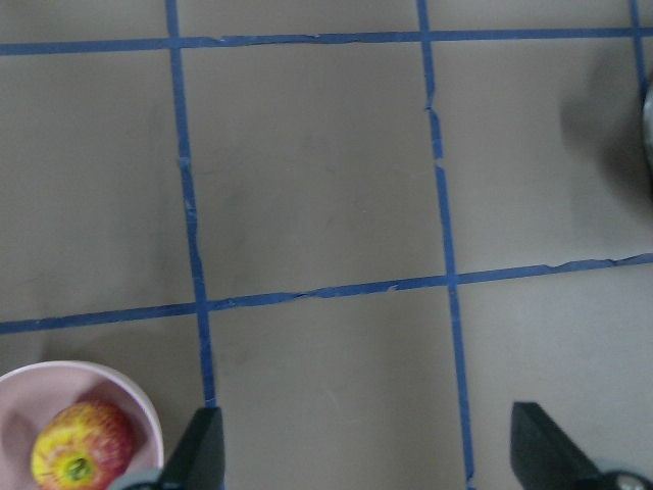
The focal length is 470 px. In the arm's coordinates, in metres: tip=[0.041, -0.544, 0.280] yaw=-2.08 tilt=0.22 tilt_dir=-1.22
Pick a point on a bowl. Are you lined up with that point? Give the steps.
Bowl: pixel (37, 390)
Going straight down, the gripper lands at: (300, 330)
Error right in the picture: about -0.222 m
Error up in the picture: about -0.044 m
Picture right, in the arm's axes = (cos(yaw), sin(yaw)) = (cos(-2.08), sin(-2.08)) = (-0.487, -0.873)
Picture up, in the arm's axes = (-sin(yaw), cos(yaw)) = (0.873, -0.487)
Move = error right * picture right + error up * picture up = -0.222 * (-0.487, -0.873) + (-0.044) * (0.873, -0.487) = (0.070, 0.215) m
Target = tip + move = (0.041, -0.544) + (0.070, 0.215) = (0.111, -0.329) m
Length of the move = sqrt(0.070^2 + 0.215^2) = 0.226 m
Lined up (within 0.02 m)? 0.226 >= 0.02, so no
